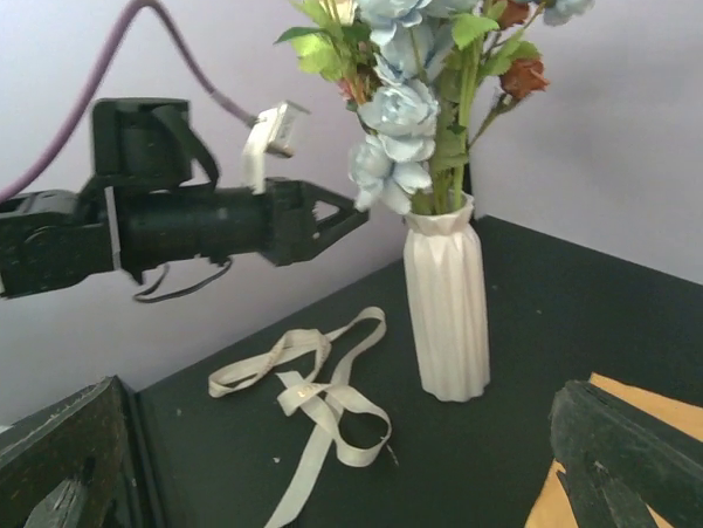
To close the horizontal gap between the vase at pixel (443, 271) and the gripper by moving only the vase at pixel (443, 271), should it be shifted left or right?
=> left
If you stood beside the camera facing the same way as the lens, which side is the paper at pixel (558, 507) on, right or left?
=> right
Which vertical edge of the frame is not the closest one to the paper at pixel (558, 507), right or left?
=> left
If a perception system reported the vase at pixel (443, 271)'s side relative to the gripper in the camera view with left and right swapped by a bug, which side would it report, right or left?
=> left
